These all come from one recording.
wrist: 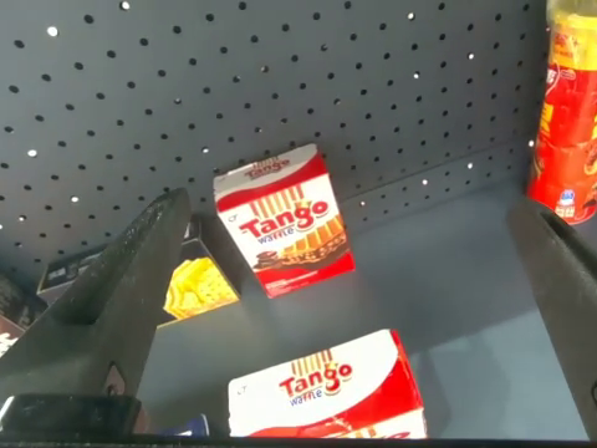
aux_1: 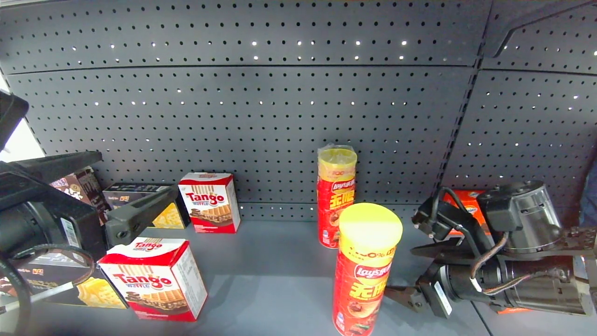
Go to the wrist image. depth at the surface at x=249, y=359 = 40 centimeters
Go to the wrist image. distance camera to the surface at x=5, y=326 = 38 centimeters
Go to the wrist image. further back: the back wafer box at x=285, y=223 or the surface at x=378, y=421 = The back wafer box at x=285, y=223
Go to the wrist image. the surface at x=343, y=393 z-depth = 21 centimeters
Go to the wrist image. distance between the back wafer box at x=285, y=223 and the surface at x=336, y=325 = 11 centimeters
